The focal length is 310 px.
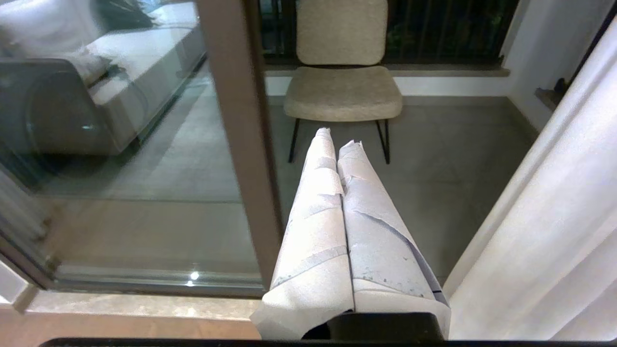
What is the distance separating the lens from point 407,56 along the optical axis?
2.240 meters

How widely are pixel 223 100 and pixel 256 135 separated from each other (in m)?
0.105

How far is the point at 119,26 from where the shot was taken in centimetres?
61.3

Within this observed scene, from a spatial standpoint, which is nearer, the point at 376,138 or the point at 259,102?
the point at 259,102

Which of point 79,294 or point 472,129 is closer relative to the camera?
point 79,294

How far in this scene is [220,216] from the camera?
3.286ft

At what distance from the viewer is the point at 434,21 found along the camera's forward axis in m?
2.075

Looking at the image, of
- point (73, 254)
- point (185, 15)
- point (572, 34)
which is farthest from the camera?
point (572, 34)

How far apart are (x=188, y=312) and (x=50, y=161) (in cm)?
74.9

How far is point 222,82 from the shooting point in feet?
2.084

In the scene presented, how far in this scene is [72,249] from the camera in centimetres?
121.5

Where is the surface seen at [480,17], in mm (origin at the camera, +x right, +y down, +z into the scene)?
(1125, -1073, 2030)

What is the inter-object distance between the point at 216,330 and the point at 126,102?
908 millimetres

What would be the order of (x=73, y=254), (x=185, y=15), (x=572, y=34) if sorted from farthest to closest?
1. (x=572, y=34)
2. (x=73, y=254)
3. (x=185, y=15)

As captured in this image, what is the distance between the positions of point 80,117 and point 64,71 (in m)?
0.114

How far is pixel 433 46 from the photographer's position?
2.185 meters

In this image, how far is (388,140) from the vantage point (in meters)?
1.960

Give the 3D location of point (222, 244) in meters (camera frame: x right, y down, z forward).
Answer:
(-0.304, 0.224, 1.115)

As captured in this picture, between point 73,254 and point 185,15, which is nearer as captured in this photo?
point 185,15

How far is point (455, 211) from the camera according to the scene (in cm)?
159.7

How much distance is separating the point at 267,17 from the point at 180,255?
163.2cm

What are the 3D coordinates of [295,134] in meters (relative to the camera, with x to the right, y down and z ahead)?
(-0.091, -0.308, 2.106)

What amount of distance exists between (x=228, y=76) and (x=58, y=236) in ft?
3.328
